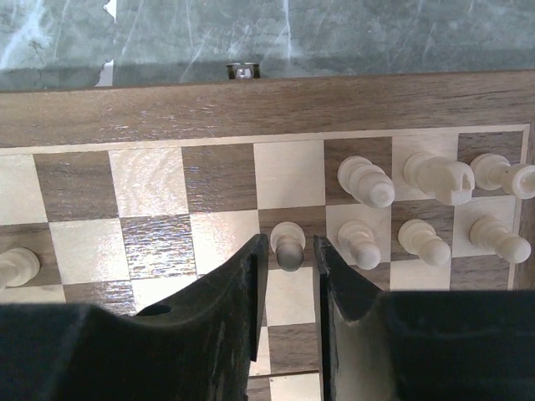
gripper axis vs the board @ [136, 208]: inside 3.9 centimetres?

no

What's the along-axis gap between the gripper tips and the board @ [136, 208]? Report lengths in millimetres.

roughly 17 millimetres

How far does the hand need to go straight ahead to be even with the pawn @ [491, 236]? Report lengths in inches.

roughly 0.4 inches

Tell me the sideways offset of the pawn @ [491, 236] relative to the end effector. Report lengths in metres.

0.090 metres to the right

